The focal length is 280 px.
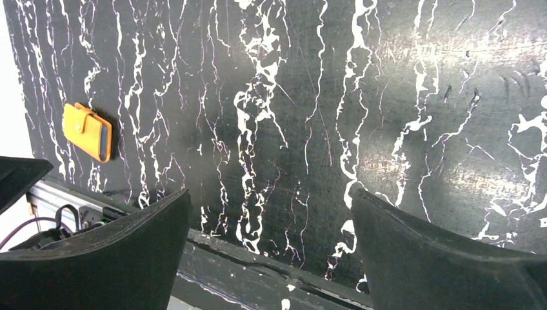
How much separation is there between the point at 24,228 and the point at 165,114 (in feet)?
1.874

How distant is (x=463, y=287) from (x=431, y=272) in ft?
0.041

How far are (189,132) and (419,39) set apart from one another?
29.7 centimetres

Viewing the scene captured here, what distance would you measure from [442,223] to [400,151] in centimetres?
8.0

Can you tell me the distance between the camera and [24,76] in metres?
0.576

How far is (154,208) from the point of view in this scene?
10.9 cm

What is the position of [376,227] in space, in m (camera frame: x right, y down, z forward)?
(0.041, 0.028, 0.113)

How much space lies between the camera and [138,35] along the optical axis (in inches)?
15.75

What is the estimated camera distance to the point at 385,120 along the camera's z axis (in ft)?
0.893

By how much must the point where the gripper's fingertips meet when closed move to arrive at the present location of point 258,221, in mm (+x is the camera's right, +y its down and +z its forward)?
(-19, 66, 223)

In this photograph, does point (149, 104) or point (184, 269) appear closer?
point (149, 104)

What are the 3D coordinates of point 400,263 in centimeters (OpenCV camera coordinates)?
(4.2, 3.5, 9.2)

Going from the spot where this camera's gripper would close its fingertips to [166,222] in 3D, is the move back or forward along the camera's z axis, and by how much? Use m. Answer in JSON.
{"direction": "back", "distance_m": 0.036}

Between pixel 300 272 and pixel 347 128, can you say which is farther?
pixel 300 272

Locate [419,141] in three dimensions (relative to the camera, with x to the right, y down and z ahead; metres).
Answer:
(0.137, -0.016, 0.262)

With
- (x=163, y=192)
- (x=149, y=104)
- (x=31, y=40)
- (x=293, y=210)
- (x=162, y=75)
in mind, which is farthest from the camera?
(x=31, y=40)

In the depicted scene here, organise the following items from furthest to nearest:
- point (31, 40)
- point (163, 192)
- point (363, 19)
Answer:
point (31, 40), point (163, 192), point (363, 19)

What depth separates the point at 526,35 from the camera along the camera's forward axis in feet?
0.698

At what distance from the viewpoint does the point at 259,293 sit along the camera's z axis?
0.402 m

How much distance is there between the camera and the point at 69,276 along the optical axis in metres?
0.060

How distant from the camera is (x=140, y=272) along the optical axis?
0.304 feet

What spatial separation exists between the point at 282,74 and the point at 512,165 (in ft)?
0.752

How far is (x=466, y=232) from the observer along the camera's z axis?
0.260 meters

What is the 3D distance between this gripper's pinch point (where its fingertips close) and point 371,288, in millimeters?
65

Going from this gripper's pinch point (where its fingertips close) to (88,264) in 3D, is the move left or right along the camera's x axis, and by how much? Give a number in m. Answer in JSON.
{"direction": "left", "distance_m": 0.043}

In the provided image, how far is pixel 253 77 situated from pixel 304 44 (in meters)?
0.071
